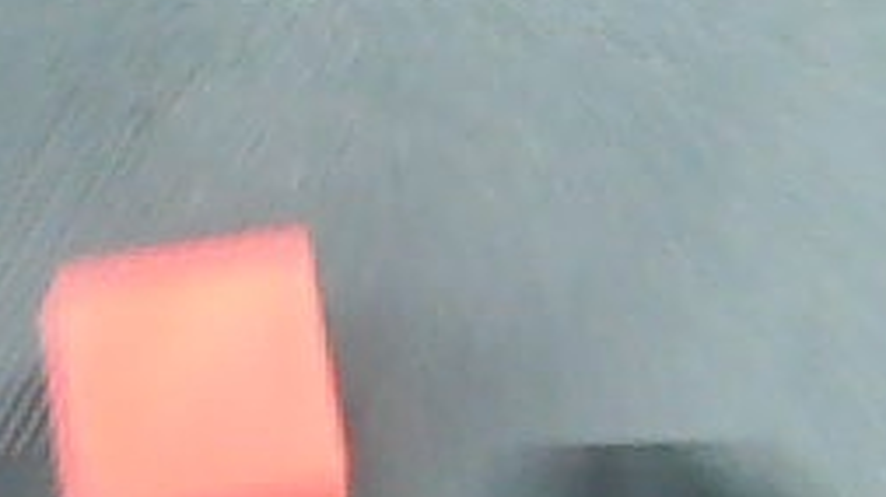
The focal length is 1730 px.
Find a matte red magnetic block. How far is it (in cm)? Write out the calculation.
Position in the image: (194, 404)
Endpoints: (50, 429), (341, 384)
Size in pixels = √((341 − 50)² + (429 − 384)²) = 294 px
Actual size ≈ 3.9 cm
Distance from the camera = focal length × actual size / size in pixels = 1730 × 3.9 / 294 = 22.9 cm
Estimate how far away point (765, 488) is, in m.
0.260
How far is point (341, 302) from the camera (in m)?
0.270
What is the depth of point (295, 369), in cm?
23.1
